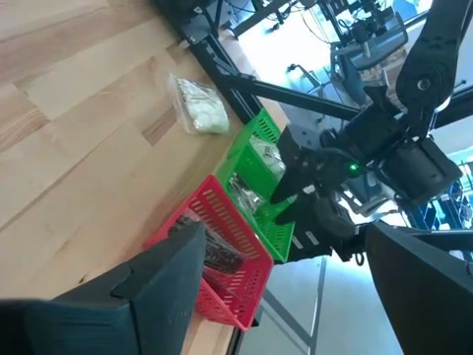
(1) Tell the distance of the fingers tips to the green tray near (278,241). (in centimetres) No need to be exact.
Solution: 38
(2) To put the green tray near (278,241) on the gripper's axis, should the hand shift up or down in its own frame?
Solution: down
